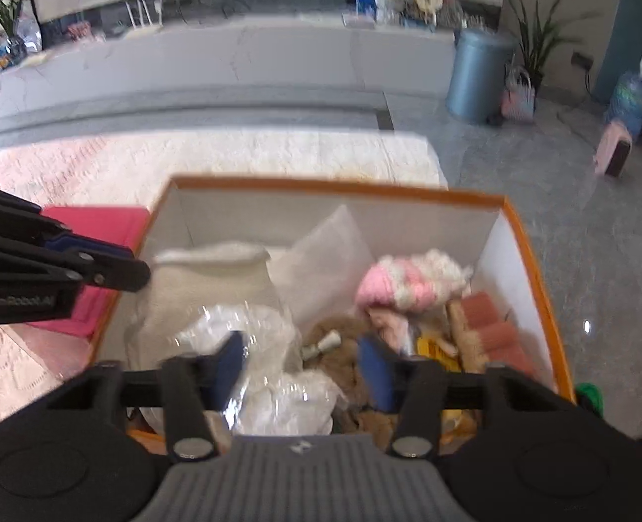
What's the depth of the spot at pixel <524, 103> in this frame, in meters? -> about 1.428 m
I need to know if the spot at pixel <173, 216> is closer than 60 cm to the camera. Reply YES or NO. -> YES
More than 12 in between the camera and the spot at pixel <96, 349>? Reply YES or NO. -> NO
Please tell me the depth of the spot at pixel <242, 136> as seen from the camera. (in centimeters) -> about 54.4 cm
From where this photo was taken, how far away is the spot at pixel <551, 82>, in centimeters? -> about 167.9 cm
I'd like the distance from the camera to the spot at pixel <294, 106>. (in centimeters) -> about 147.1 cm
